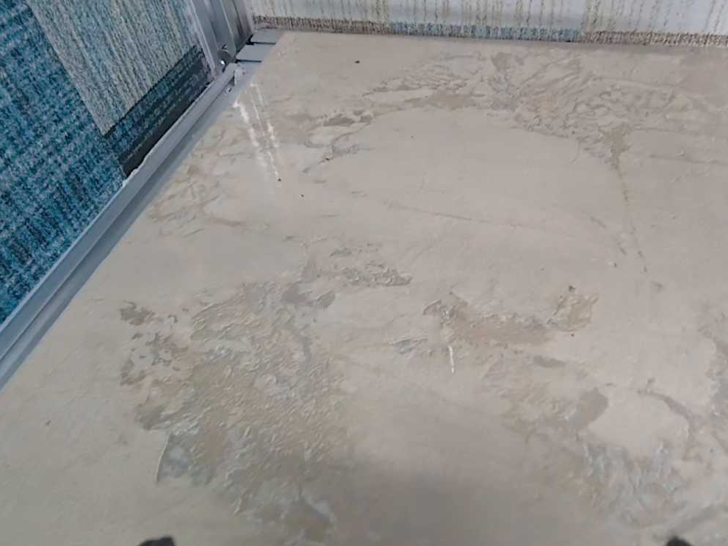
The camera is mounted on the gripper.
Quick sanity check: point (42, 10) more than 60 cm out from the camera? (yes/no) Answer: no
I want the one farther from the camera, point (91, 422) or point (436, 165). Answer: point (436, 165)
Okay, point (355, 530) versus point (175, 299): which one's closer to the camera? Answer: point (355, 530)
